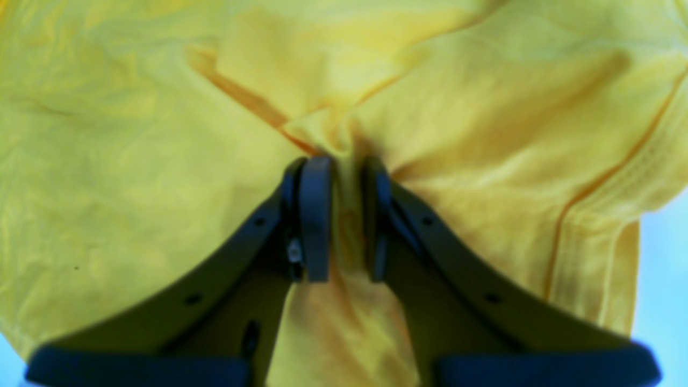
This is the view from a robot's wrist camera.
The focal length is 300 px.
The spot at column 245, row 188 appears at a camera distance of 131mm.
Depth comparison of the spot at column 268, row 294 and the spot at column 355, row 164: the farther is the spot at column 355, row 164.
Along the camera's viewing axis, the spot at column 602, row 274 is 102mm out.
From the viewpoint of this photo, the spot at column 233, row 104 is 131mm away.
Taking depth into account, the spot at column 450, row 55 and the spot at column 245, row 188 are 101mm apart.
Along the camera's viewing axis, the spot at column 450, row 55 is 114mm out.
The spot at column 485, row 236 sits 110mm from the camera.
